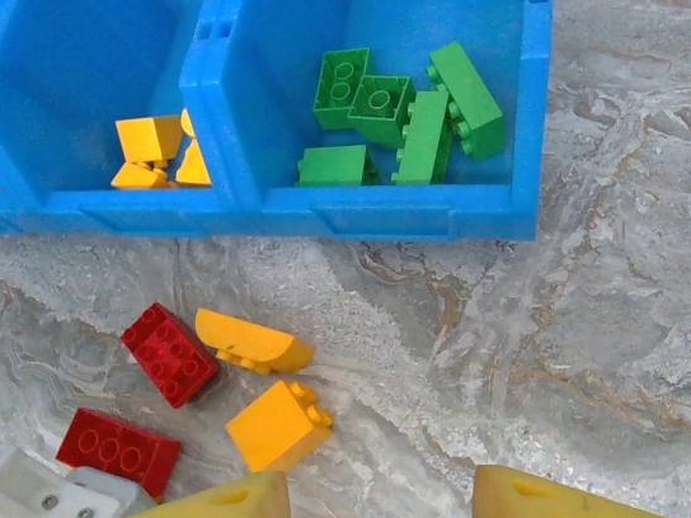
Which border of the frame, left or right, lies furthest from the red lego near (x=167, y=349)? Answer: right
If my eyes are on the green brick near (x=423, y=155) and I'm where the camera is, should I glance right or left to spot the red lego near (x=167, y=349)? Answer: left
During a right-to-left gripper sweep in the camera's view, is the green lego near (x=478, y=117) reached after or before the gripper's present spot? Answer: before
